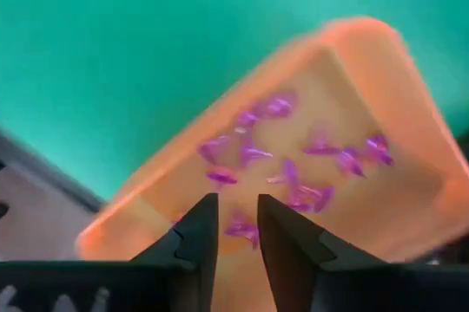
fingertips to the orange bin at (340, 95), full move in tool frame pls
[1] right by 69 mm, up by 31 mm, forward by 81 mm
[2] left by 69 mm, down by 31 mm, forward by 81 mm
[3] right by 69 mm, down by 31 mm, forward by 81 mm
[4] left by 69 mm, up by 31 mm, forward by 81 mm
1
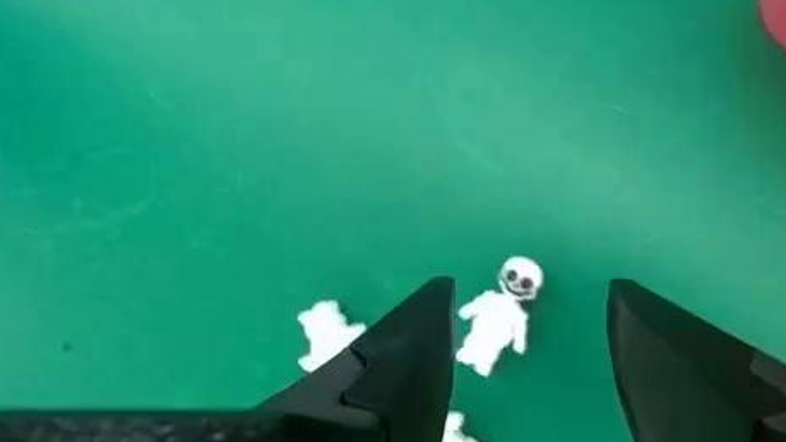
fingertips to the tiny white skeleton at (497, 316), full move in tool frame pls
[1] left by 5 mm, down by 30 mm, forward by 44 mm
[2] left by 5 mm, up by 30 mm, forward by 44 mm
1
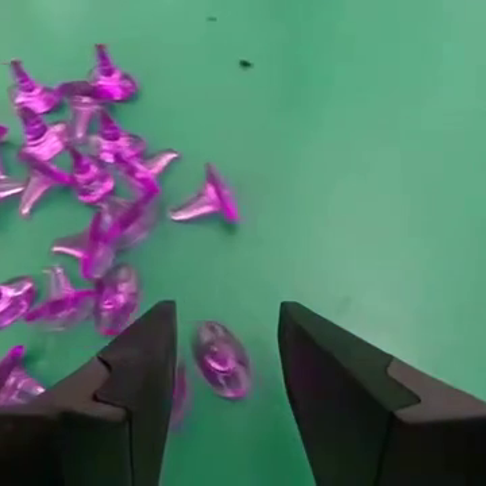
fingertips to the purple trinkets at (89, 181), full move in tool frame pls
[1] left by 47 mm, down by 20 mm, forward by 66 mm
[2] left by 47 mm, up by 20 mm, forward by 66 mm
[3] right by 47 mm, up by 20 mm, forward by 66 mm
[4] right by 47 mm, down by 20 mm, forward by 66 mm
2
